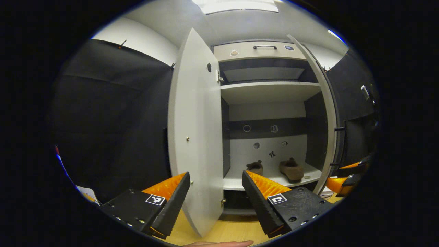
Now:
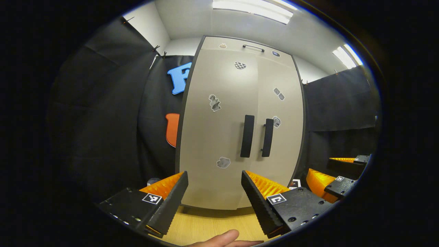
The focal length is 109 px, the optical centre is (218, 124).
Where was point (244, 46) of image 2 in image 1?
[255, 47]
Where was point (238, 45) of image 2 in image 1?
[249, 48]
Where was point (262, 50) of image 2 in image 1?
[275, 47]
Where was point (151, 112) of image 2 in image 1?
hidden
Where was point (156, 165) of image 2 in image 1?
hidden
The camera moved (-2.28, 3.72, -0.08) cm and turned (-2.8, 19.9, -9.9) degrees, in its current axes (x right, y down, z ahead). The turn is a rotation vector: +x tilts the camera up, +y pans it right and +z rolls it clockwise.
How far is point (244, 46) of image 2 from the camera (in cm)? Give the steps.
In image 1: (255, 47)
Lens distortion: too large to triangulate
Depth ≈ 37.6 cm
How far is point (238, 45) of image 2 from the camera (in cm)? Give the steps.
In image 1: (249, 48)
Lens distortion: too large to triangulate
Depth ≈ 37.4 cm
